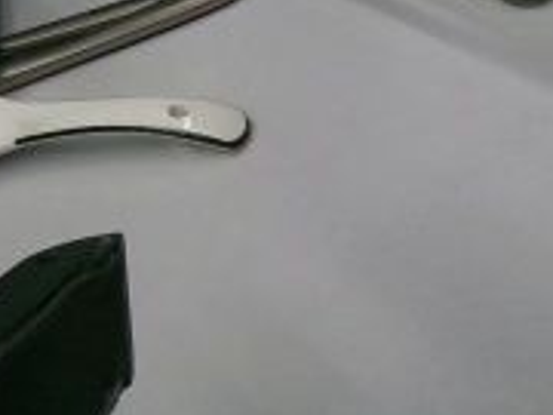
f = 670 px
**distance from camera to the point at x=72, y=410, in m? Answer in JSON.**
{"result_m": 0.078}

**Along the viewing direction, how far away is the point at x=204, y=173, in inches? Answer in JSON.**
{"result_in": 7.9}

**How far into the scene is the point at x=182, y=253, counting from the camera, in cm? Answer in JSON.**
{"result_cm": 18.1}

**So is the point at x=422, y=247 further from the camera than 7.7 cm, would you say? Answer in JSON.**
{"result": true}

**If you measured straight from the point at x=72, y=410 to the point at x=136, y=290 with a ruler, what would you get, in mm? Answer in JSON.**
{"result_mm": 99}

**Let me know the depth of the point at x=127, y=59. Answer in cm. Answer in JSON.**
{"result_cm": 24.9}

